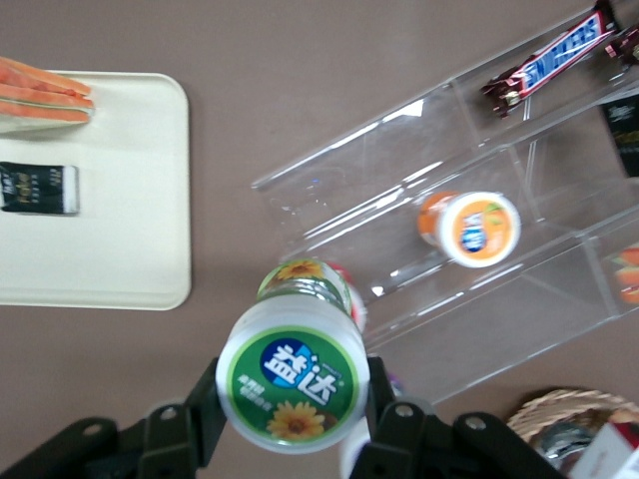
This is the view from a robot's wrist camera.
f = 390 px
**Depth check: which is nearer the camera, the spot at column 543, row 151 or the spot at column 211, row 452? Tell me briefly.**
The spot at column 211, row 452 is nearer the lens.

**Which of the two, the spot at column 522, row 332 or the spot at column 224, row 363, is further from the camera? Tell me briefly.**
My answer is the spot at column 522, row 332.

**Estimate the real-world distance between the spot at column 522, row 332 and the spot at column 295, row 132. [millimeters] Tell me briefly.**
~350 mm

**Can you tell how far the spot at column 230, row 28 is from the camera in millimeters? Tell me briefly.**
Estimated at 419 mm.

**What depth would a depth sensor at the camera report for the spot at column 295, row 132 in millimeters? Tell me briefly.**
That's 432 mm.

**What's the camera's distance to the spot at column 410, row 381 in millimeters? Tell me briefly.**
That's 458 mm.

